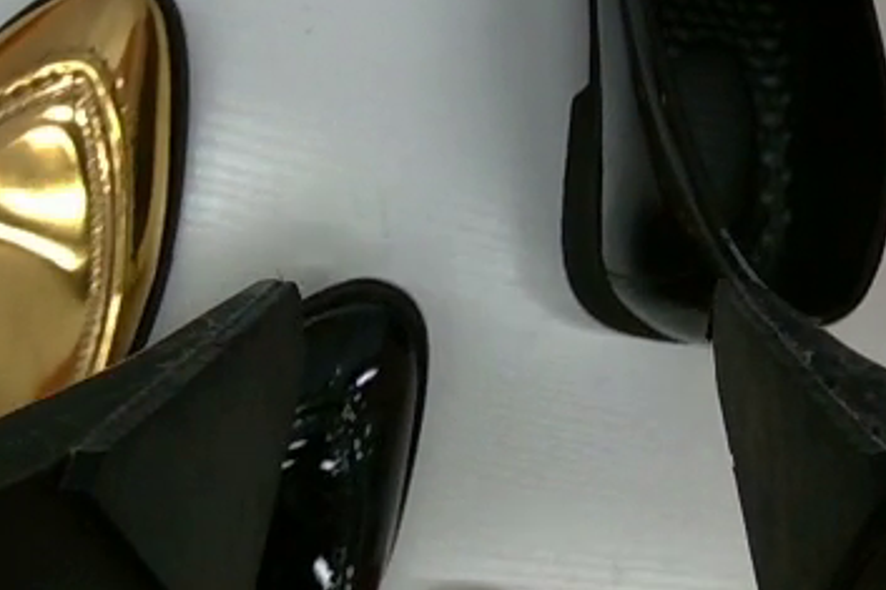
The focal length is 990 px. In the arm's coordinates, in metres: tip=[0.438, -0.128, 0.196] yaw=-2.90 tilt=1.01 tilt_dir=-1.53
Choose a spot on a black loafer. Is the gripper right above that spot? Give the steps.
Black loafer: pixel (734, 109)
Spot straight below the gripper: (374, 293)
Gap right in the image ≈ 0.109 m
Gap up in the image ≈ 0.057 m
Image right, in the arm's axes = (cos(yaw), sin(yaw)) = (cos(-2.90), sin(-2.90)) = (-0.971, -0.239)
Image up, in the arm's axes = (-sin(yaw), cos(yaw)) = (0.239, -0.971)
Move = gap right * image right + gap up * image up = 0.109 * (-0.971, -0.239) + 0.057 * (0.239, -0.971) = (-0.092, -0.081) m
Target = tip + move = (0.438, -0.128) + (-0.092, -0.081) = (0.346, -0.209) m
Distance to move = sqrt((-0.092)^2 + (-0.081)^2) = 0.123 m
Lined up (within 0.02 m)? 0.123 >= 0.02, so no
